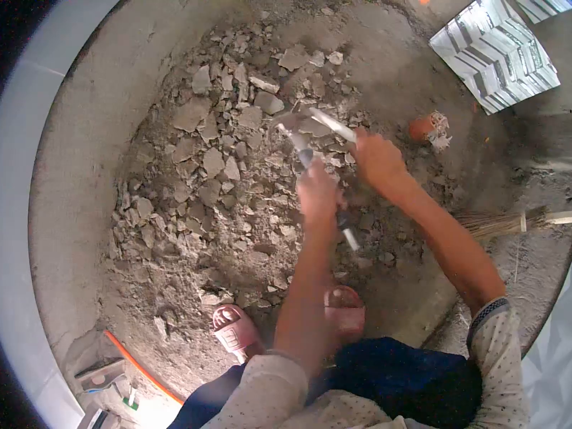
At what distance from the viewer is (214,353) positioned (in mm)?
539

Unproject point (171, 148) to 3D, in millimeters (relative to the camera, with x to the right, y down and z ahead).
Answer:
(-275, -154, 458)

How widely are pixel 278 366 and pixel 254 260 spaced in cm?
27.0

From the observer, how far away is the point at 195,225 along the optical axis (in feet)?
1.50

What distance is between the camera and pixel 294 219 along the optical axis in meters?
0.47

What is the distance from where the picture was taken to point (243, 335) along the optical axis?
473mm

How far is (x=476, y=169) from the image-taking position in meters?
0.43

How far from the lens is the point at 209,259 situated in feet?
1.60

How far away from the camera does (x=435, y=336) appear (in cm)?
26.0

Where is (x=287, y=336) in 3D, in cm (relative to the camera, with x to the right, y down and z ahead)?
(-0.3, 18.4, 29.7)

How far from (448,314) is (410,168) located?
1.132 ft

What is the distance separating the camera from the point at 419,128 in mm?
426

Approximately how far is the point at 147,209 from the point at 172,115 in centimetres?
22.9

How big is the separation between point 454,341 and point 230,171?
1.822ft

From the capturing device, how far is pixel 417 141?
44.1cm

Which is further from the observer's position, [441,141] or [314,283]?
[441,141]

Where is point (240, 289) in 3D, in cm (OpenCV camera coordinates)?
(-11.0, 17.4, 49.0)

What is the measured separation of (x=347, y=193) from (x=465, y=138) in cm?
39.6

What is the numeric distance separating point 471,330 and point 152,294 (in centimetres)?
71.6
